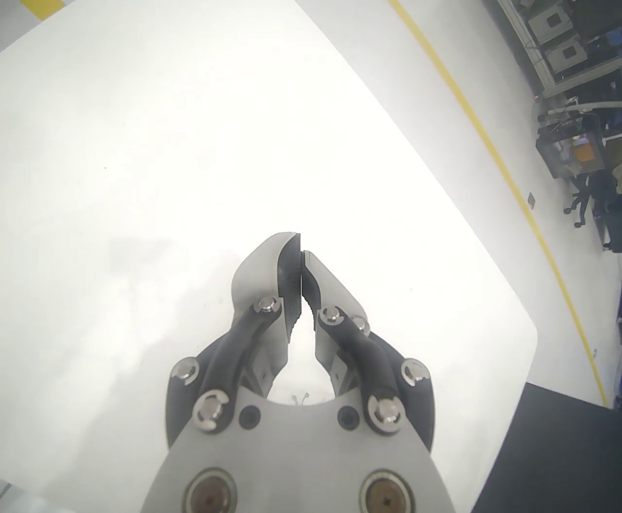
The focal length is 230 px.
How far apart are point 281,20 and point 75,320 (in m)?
0.40

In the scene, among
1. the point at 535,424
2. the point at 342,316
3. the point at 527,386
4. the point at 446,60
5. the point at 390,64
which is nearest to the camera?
the point at 342,316

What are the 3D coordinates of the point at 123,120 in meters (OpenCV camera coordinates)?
(-0.168, -0.129, 0.208)

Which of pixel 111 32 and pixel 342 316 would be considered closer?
pixel 342 316

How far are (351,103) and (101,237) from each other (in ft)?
1.09

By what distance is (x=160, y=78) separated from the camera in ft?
0.72

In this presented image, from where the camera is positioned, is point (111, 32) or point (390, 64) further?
point (390, 64)

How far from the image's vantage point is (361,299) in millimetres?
318

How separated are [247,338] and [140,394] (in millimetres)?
210

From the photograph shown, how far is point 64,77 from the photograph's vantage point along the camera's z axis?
186 millimetres

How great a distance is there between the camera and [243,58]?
25.2cm

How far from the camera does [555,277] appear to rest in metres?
2.14

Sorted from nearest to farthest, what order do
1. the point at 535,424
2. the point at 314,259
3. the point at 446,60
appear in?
the point at 314,259, the point at 535,424, the point at 446,60

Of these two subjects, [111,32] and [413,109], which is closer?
[111,32]

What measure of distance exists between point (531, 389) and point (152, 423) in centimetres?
104.2

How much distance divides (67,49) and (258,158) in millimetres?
202

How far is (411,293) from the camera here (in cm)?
35.8

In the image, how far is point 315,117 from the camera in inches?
11.38

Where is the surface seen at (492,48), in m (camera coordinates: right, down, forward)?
(1.599, -1.750, 1.739)

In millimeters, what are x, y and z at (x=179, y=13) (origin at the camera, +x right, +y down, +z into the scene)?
(-131, -259, 224)

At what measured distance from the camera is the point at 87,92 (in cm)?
19.5

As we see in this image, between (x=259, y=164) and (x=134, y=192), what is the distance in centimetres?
12.7

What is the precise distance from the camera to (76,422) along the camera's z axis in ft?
0.61
